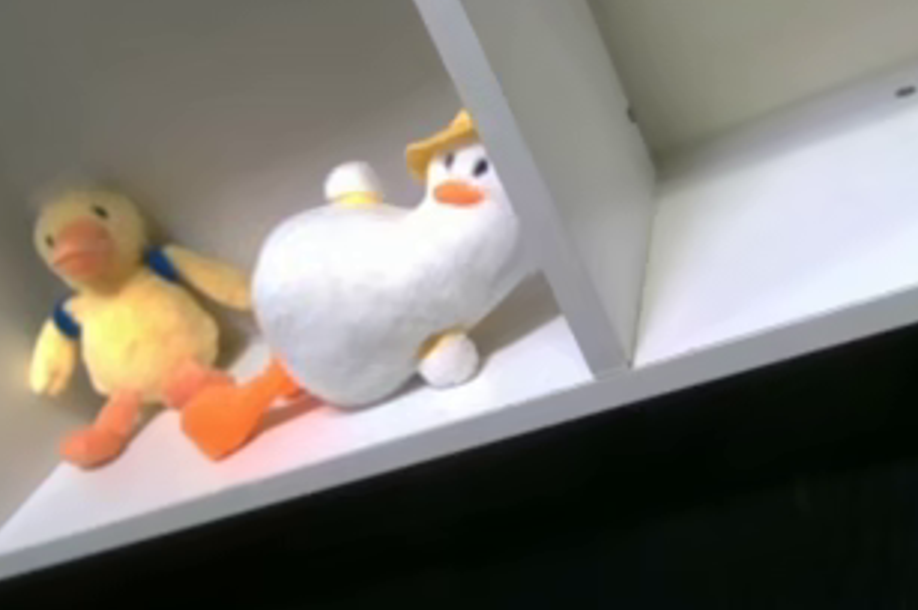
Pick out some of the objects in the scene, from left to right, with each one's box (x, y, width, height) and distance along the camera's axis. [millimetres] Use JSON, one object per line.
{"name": "yellow duck plush toy", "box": [30, 185, 221, 284], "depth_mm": 457}
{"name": "white duck plush toy", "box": [182, 111, 344, 347], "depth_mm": 344}

